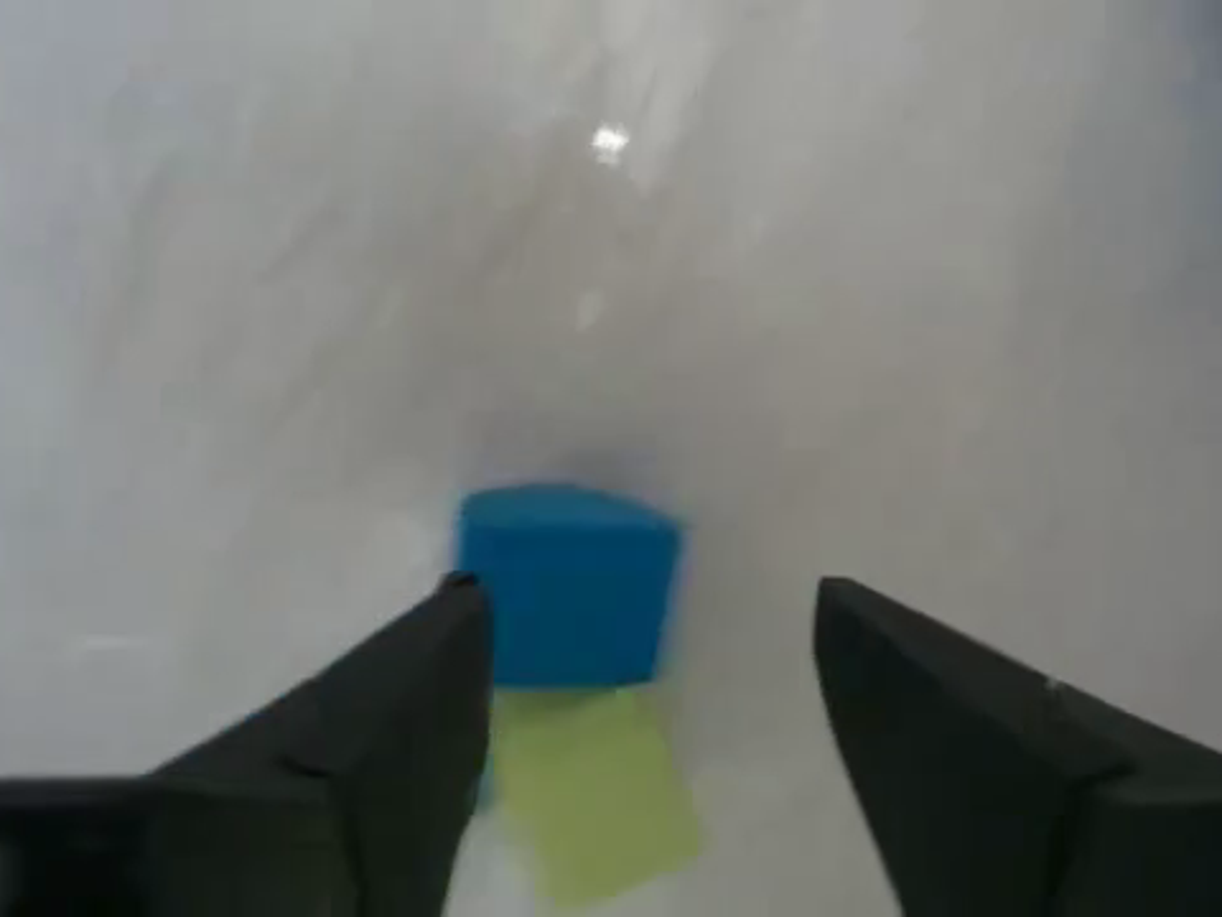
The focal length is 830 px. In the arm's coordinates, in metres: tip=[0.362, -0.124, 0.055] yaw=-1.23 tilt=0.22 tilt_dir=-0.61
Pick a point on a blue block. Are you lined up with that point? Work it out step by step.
Blue block: at (568, 587)
Where the gripper would land: (631, 570)
Error right in the picture ≈ -0.010 m
Error up in the picture ≈ -0.002 m
Picture right, in the arm's axes = (cos(yaw), sin(yaw)) = (cos(-1.23), sin(-1.23)) = (0.334, -0.942)
Picture up, in the arm's axes = (-sin(yaw), cos(yaw)) = (0.942, 0.334)
Move = error right × picture right + error up × picture up = -0.010 × (0.334, -0.942) + (-0.002) × (0.942, 0.334) = (-0.005, 0.009) m
Goal = tip + move = (0.362, -0.124) + (-0.005, 0.009) = (0.357, -0.115) m
Distance to move = √((-0.005)² + 0.009²) = 0.010 m
Lined up (within 0.02 m)? 0.010 < 0.02, so yes
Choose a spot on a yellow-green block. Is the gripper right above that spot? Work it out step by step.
Yellow-green block: at (589, 793)
Where the gripper would land: (631, 570)
Error right in the picture ≈ -0.006 m
Error up in the picture ≈ -0.041 m
Picture right, in the arm's axes = (cos(yaw), sin(yaw)) = (cos(-1.23), sin(-1.23)) = (0.334, -0.942)
Picture up, in the arm's axes = (-sin(yaw), cos(yaw)) = (0.942, 0.334)
Move = error right × picture right + error up × picture up = -0.006 × (0.334, -0.942) + (-0.041) × (0.942, 0.334) = (-0.041, -0.008) m
Goal = tip + move = (0.362, -0.124) + (-0.041, -0.008) = (0.321, -0.132) m
Distance to move = √((-0.041)² + (-0.008)²) = 0.042 m
Lined up (within 0.02 m)? 0.042 ≥ 0.02, so no
